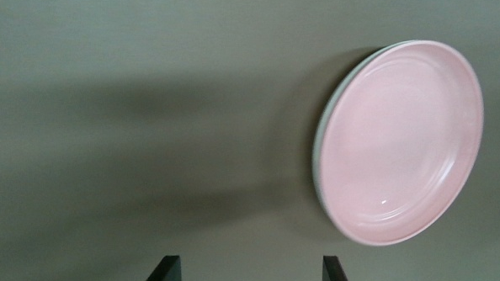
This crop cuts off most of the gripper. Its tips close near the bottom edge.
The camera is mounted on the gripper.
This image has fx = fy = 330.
| the beige plate at pixel (321, 150) lateral offset relative to the gripper (millimeters) | 53 right |
| the beige plate at pixel (321, 150) forward distance from tips along the gripper's axis (millimeters) | 125 |
